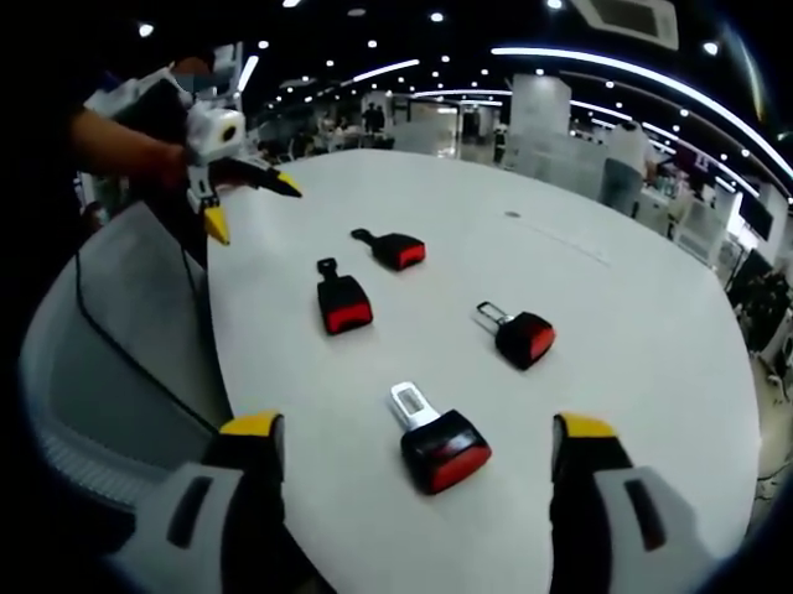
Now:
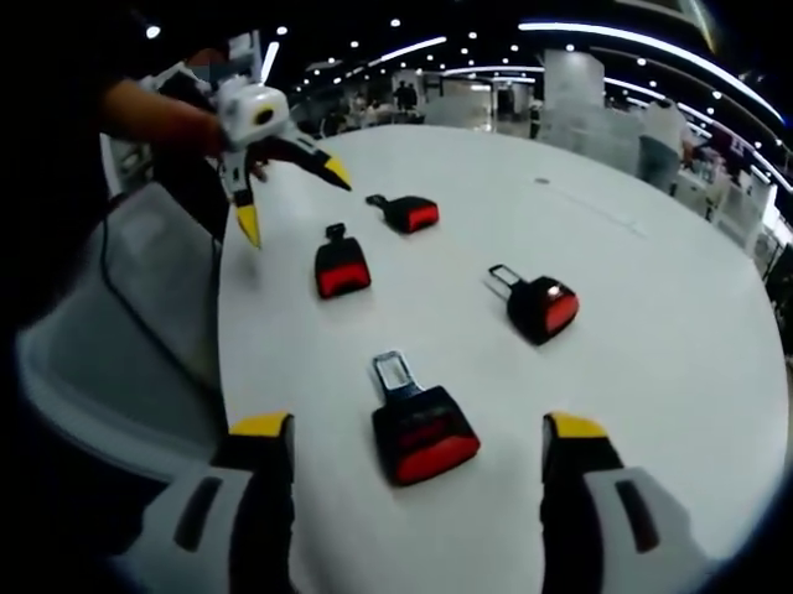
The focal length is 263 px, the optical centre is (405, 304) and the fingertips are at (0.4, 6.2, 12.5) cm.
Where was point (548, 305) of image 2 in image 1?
[531, 336]
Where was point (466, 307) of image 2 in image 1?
[460, 340]
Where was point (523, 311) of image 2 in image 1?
[509, 342]
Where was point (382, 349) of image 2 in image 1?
[396, 381]
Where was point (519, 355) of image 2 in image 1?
[509, 380]
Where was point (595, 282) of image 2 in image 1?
[569, 312]
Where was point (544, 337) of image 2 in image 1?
[528, 363]
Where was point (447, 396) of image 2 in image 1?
[461, 417]
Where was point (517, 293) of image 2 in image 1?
[503, 328]
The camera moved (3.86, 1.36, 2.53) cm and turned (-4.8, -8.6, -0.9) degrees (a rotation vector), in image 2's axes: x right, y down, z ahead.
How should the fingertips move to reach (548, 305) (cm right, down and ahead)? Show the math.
Same point in image 1: (531, 336)
Lens distortion: large, but it has little effect on this depth
Corrected for the turn = (531, 336) rotated by (4.8, 8.6, 0.9) degrees = (582, 318)
Parallax in x = 582 - 548 = 34 px
Pixels from centre = 582 - 405 = 177 px
Depth = (focal length · move right - pixels from centre · move ahead) / parallax = (263 · 3.86 - 177 · 2.53) / 34 = (1015.18 - 447.81) / 34 = 567.37 / 34 = 16.7 cm
Right of the camera ≈ 10.1 cm
Down from the camera ≈ 0.1 cm
Offset = (right, down, depth) - fingertips = (10.1, 0.1, 16.7) - (0.4, 6.2, 12.5) = (9.7, -6.1, 4.2) cm
Would the fingertips close on that exact spot? no
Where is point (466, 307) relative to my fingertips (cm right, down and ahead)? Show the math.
Same point in image 1: (460, 340)
Lens distortion: small
Corrected for the turn = (460, 340) rotated by (4.8, 8.6, 0.9) degrees = (502, 320)
Parallax in x = 502 - 466 = 36 px
Pixels from centre = 502 - 405 = 97 px
Depth = (focal length · move right - pixels from centre · move ahead) / parallax = (263 · 3.86 - 97 · 2.53) / 36 = (1015.18 - 245.41) / 36 = 769.77 / 36 = 21.4 cm
Right of the camera = (x - centre x) · depth / focal length = (466 - 405) · 21.4 / 263 = 5.0 cm
Down from the camera = (y - centre y) · depth / focal length = (307 - 304) · 21.4 / 263 = 0.2 cm
Offset = (right, down, depth) - fingertips = (5.0, 0.2, 21.4) - (0.4, 6.2, 12.5) = (4.6, -6.0, 8.9) cm
Would the fingertips close on that exact spot? no
